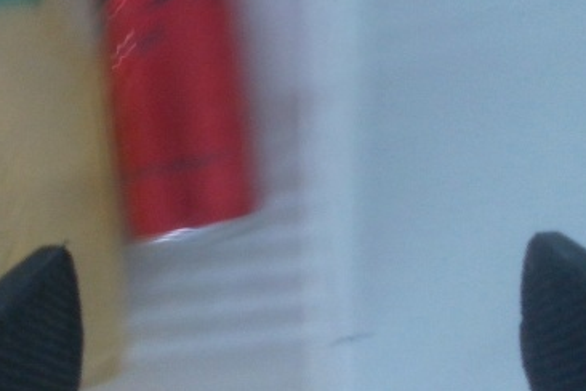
In this picture, the slim red can is left of the gripper or right? left
Estimate how much forward motion is left before the fingertips come level with the slim red can. ~0.155 meters
